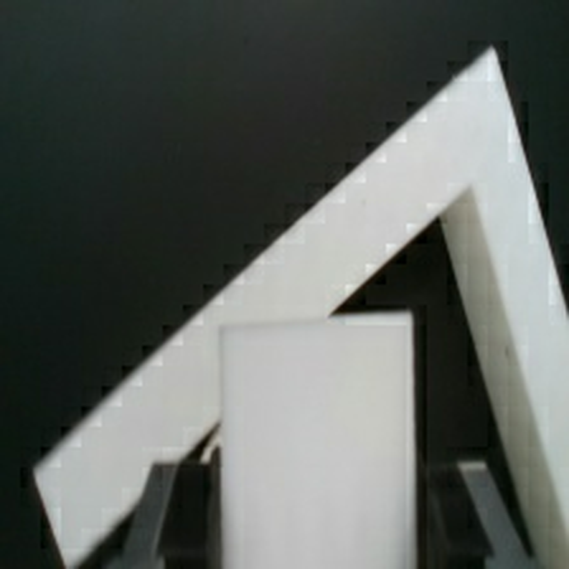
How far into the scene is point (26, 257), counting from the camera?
It's 154 millimeters away.

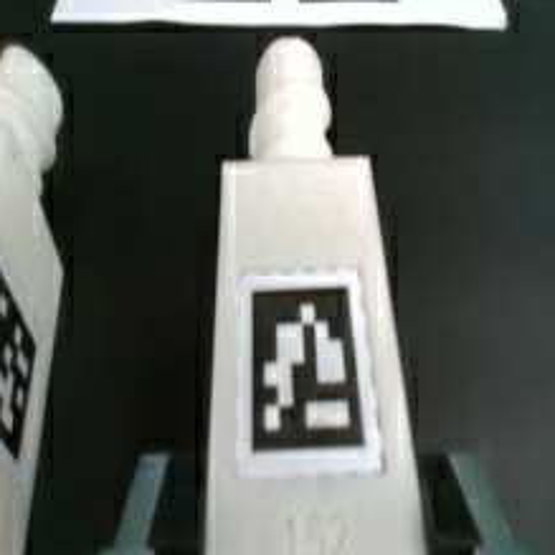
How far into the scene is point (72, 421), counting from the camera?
It's 116 millimeters away.

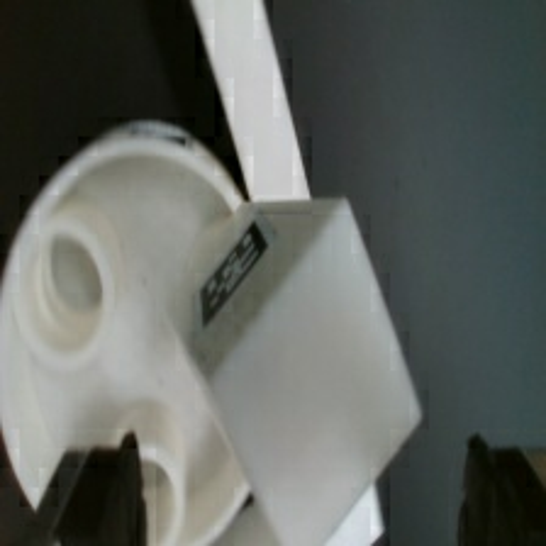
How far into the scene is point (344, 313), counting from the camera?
It's 79 millimeters away.

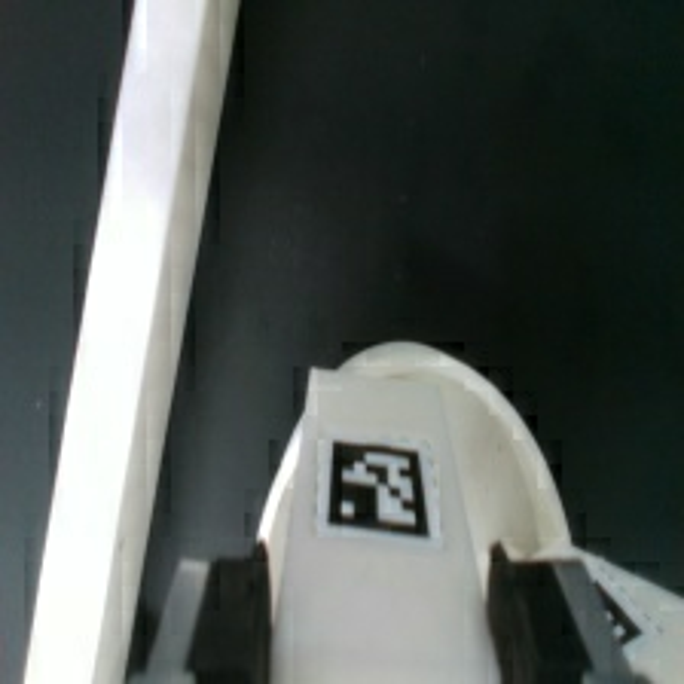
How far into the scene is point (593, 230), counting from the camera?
It's 172 millimeters away.

